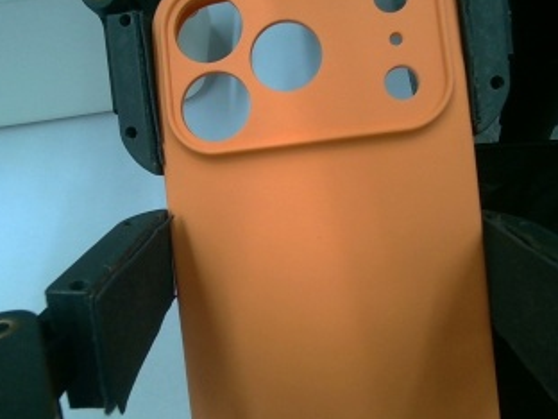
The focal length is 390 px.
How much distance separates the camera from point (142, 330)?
0.083 meters

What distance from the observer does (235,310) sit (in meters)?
0.087

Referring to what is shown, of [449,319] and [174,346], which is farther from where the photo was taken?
[174,346]

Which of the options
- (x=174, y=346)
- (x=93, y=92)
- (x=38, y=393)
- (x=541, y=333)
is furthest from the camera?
(x=93, y=92)

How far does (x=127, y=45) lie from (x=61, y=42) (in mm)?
156

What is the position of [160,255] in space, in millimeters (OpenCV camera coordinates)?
(-28, 11, 91)

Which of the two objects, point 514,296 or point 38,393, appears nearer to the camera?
point 38,393

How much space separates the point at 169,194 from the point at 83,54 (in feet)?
0.574

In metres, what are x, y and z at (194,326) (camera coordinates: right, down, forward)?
(-0.019, 0.027, 0.088)

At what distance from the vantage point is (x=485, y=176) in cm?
38.4

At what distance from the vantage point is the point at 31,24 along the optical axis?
199 mm

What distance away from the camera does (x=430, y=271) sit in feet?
0.300

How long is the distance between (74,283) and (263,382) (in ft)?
0.147

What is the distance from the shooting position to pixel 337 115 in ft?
0.277

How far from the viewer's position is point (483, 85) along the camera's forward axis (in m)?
0.083

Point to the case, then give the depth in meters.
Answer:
(331,371), 0.091 meters

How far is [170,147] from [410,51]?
5.7 centimetres

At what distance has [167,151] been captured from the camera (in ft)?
0.293
